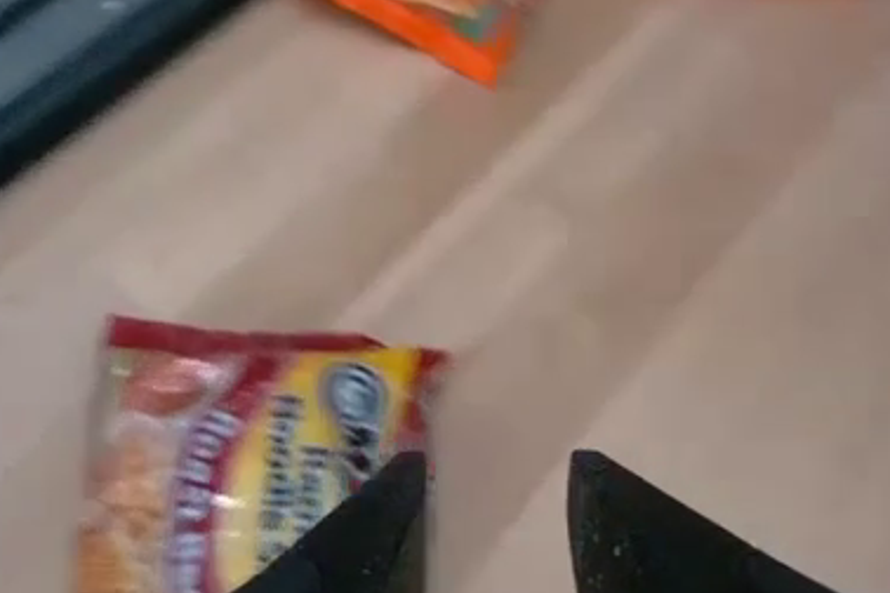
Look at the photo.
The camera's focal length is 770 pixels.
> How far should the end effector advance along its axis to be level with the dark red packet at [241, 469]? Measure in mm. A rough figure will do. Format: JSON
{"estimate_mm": 87}
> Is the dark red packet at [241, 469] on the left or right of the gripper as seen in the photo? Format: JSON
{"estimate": "left"}
